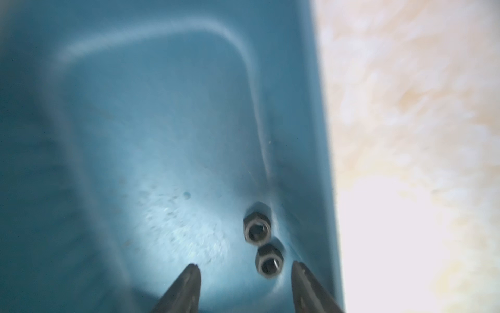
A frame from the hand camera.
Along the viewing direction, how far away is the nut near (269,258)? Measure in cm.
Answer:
14.4 centimeters.
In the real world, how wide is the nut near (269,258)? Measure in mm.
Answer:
22 millimeters.
